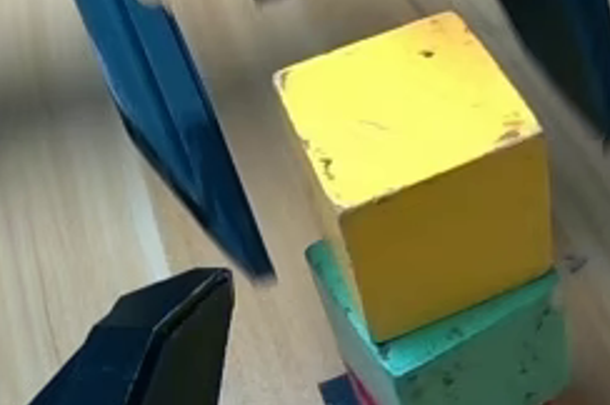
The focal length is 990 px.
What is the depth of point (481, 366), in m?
0.200
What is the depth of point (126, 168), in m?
0.345
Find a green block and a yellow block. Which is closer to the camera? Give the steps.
Green block: at (451, 383), depth ~ 19.9 cm
Yellow block: at (418, 133), depth ~ 17.5 cm
Comparison: 17.5 < 19.9
Closer to the camera: yellow block
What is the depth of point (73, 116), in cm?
36.8
